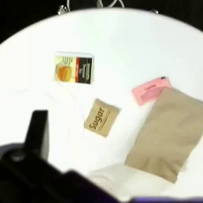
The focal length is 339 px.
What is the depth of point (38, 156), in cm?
11.5
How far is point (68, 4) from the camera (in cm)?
126.5
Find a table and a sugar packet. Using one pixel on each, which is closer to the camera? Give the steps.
Table: pixel (146, 36), depth: about 54.5 cm
Sugar packet: pixel (103, 117), depth: about 60.4 cm
Depths: 54.5 < 60.4
Answer: table
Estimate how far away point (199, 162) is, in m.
0.631
